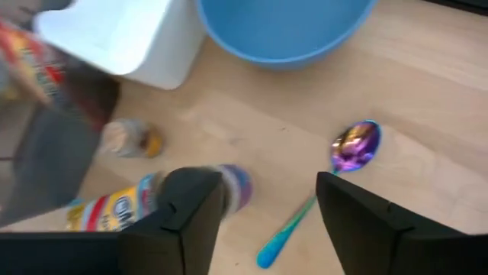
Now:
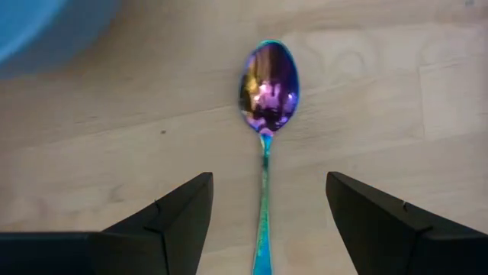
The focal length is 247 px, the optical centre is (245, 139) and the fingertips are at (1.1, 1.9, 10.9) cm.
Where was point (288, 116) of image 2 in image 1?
[358, 165]
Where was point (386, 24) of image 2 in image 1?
[453, 159]
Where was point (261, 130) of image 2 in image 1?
[337, 162]
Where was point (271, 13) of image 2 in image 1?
[384, 108]
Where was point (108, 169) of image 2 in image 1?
[241, 127]
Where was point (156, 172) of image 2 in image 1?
[263, 146]
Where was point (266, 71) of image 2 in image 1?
[362, 134]
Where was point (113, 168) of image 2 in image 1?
[244, 128]
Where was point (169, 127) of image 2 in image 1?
[288, 129]
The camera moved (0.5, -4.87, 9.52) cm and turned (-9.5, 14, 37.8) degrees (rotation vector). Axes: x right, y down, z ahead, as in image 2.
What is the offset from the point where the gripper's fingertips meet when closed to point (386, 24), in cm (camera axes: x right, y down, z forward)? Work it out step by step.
Match in image 1: (453, 159)
Lens distortion: small
Without the rotation = (453, 159) rotated by (9.5, -14, -37.8) degrees = (336, 21)
Disparity in x = 336 - 386 = -50 px
Pixels from centre = 336 - 245 = 91 px
Depth = (focal length * move right - pixels from centre * move ahead) / disparity = (247 * 0.5 - 91 * 9.52) / (-50) = (123.5 - 866.32) / (-50) = -742.82 / (-50) = 14.9 cm
Right of the camera ≈ 8.7 cm
Down from the camera ≈ -6.9 cm
Offset = (right, down, depth) - fingertips = (8.7, -6.9, 14.9) - (1.1, 1.9, 10.9) = (7.6, -8.8, 4.0) cm
Between the fingers? no
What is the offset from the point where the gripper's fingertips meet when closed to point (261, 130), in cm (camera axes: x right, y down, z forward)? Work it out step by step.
Match in image 1: (337, 162)
Lens distortion: small
Without the rotation = (337, 162) rotated by (9.5, -14, -37.8) degrees = (260, 84)
Disparity in y = 84 - 130 = -46 px
Pixels from centre = 84 - 139 = -55 px
Depth = (focal length * move down - pixels from centre * move ahead) / disparity = (247 * (-4.87) - (-55) * 9.52) / (-46) = (-1202.89 - (-523.6)) / (-46) = -679.29 / (-46) = 14.8 cm
Right of the camera = (x - centre x) * depth / focal length = (261 - 245) * 14.8 / 247 = 1.0 cm
Down from the camera = (y - centre y) * depth / focal length = (130 - 139) * 14.8 / 247 = -0.5 cm
Offset = (right, down, depth) - fingertips = (1.0, -0.5, 14.8) - (1.1, 1.9, 10.9) = (-0.1, -2.4, 3.9) cm
Between the fingers? no
